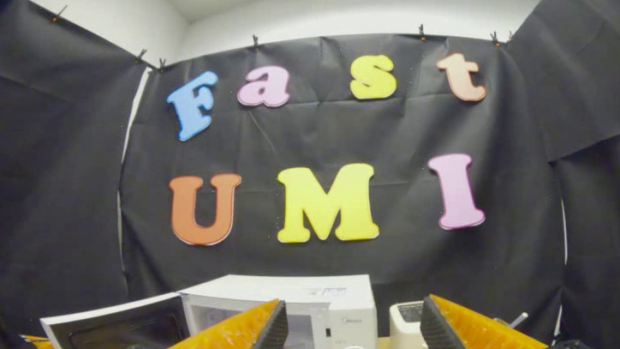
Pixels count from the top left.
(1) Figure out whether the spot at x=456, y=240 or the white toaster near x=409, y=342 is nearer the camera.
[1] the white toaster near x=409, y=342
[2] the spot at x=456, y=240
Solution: 1
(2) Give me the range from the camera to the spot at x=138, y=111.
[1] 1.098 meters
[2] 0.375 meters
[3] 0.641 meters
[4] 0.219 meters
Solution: 1
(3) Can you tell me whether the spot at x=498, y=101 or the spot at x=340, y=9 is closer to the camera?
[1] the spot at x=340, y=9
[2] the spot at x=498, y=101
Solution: 2
